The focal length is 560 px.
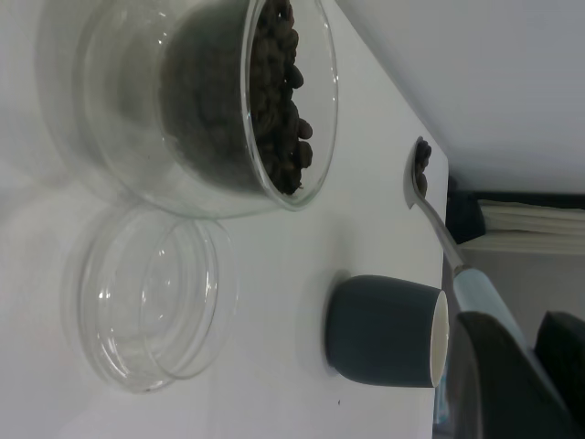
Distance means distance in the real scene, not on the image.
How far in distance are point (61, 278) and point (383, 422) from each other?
548mm

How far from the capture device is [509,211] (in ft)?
5.186

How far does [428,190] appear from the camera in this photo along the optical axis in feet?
2.940

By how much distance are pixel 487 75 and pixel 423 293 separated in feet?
1.049

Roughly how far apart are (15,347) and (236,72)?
0.126m

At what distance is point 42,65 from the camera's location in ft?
0.689

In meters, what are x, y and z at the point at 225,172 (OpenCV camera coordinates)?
(-0.028, -0.020, 0.212)

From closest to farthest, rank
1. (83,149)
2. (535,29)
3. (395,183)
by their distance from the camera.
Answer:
1. (83,149)
2. (535,29)
3. (395,183)

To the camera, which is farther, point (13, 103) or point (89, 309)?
point (89, 309)

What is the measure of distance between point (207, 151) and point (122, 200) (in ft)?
0.201

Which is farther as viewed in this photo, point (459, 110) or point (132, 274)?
point (459, 110)

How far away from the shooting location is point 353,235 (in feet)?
1.798

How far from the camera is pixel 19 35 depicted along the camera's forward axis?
0.658 ft

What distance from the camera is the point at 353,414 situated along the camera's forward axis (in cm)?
57.2

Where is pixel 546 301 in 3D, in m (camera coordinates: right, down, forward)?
(0.751, 0.229, 1.716)

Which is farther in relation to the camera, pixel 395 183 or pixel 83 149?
pixel 395 183

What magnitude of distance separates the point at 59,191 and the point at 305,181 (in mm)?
98

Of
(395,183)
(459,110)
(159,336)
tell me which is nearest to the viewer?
(159,336)

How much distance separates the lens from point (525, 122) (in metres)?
0.822

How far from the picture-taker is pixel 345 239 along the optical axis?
52.8 centimetres

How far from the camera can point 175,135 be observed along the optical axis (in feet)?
0.727

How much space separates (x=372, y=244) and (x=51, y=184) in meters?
0.435

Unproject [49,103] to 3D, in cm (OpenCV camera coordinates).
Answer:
(-9.4, -4.6, 21.4)
